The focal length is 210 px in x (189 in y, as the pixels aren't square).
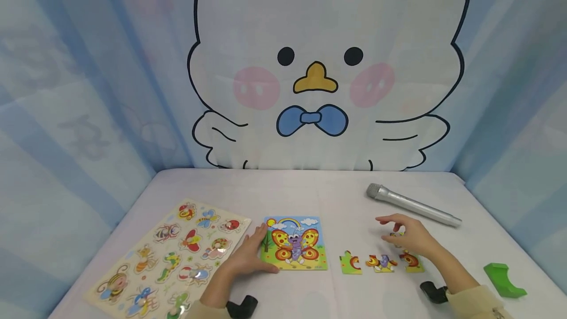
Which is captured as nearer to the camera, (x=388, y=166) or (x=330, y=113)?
(x=330, y=113)

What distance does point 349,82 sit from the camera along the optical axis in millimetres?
530

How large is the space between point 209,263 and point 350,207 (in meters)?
0.394

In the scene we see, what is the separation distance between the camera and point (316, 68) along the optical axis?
1.758 ft

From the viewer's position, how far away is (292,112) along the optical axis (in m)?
0.596

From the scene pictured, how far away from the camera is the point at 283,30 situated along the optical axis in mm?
447

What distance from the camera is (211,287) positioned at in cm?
38.0

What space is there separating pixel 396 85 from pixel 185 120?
1.836 feet

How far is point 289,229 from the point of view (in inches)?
21.61

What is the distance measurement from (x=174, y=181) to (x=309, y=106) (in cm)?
49.4

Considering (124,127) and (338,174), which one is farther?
(338,174)

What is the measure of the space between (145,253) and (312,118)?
0.563 m

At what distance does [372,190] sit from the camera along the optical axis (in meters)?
0.611

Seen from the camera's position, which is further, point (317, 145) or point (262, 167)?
point (262, 167)

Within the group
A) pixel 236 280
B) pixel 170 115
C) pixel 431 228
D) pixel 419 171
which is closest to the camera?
pixel 236 280

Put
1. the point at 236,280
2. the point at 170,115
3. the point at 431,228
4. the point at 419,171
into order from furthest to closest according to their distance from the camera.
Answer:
the point at 419,171, the point at 170,115, the point at 431,228, the point at 236,280

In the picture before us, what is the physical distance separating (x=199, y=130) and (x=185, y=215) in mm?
278

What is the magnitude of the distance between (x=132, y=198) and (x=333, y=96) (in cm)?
63.7

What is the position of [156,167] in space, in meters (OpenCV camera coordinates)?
(-0.428, 0.024, 0.735)

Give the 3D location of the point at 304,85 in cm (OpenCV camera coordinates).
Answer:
(5.6, -21.2, 54.4)

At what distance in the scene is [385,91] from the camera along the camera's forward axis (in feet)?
1.776

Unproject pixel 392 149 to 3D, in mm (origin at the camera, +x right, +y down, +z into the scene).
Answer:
(349, -40, 675)

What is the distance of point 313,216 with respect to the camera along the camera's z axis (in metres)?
0.583
